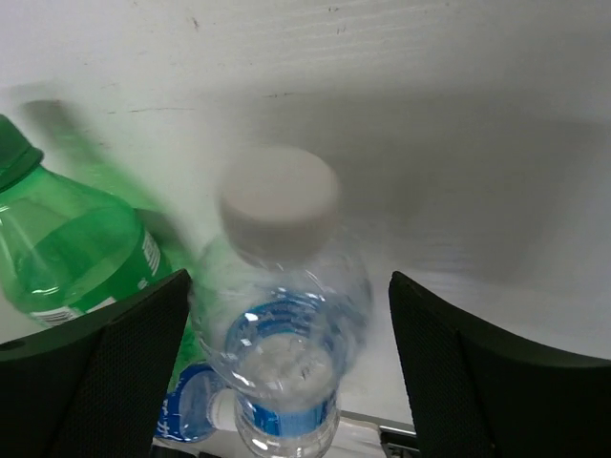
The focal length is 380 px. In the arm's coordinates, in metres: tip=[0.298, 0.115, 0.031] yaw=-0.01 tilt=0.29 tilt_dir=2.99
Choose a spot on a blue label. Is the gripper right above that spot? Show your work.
Blue label: pixel (287, 424)
Where the gripper would land: (300, 250)
Gap right in the image ≈ 0.010 m (measured parallel to the ground, though from here the point appears left of the landing spot)
Gap up in the image ≈ -0.065 m
Image right, in the arm's axes = (cos(yaw), sin(yaw)) = (cos(-0.01), sin(-0.01)) = (1.000, -0.010)
Image up, in the arm's axes = (-sin(yaw), cos(yaw)) = (0.010, 1.000)
Move = gap right × image right + gap up × image up = 0.010 × (1.000, -0.010) + (-0.065) × (0.010, 1.000) = (0.009, -0.065) m
Goal = tip + move = (0.298, 0.115) + (0.009, -0.065) = (0.307, 0.050) m
Length of the move = √(0.009² + (-0.065)²) = 0.066 m
Lined up (within 0.02 m)? 0.066 ≥ 0.02, so no
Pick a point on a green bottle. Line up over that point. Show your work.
Green bottle: pixel (79, 252)
Where the gripper would land: (300, 250)
Gap right in the image ≈ -0.084 m
Gap up in the image ≈ 0.005 m
Image right, in the arm's axes = (cos(yaw), sin(yaw)) = (cos(-0.01), sin(-0.01)) = (1.000, -0.010)
Image up, in the arm's axes = (-sin(yaw), cos(yaw)) = (0.010, 1.000)
Move = gap right × image right + gap up × image up = -0.084 × (1.000, -0.010) + 0.005 × (0.010, 1.000) = (-0.084, 0.006) m
Goal = tip + move = (0.298, 0.115) + (-0.084, 0.006) = (0.214, 0.121) m
Length of the move = √((-0.084)² + 0.006²) = 0.084 m
Lined up before moving (within 0.02 m)? 0.084 ≥ 0.02, so no
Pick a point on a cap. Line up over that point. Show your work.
Cap: pixel (279, 196)
Where the gripper would land: (300, 250)
Gap right in the image ≈ -0.009 m
Gap up in the image ≈ 0.024 m
Image right, in the arm's axes = (cos(yaw), sin(yaw)) = (cos(-0.01), sin(-0.01)) = (1.000, -0.010)
Image up, in the arm's axes = (-sin(yaw), cos(yaw)) = (0.010, 1.000)
Move = gap right × image right + gap up × image up = -0.009 × (1.000, -0.010) + 0.024 × (0.010, 1.000) = (-0.009, 0.024) m
Goal = tip + move = (0.298, 0.115) + (-0.009, 0.024) = (0.289, 0.139) m
Length of the move = √((-0.009)² + 0.024²) = 0.026 m
Lined up before moving (within 0.02 m)? 0.026 ≥ 0.02, so no
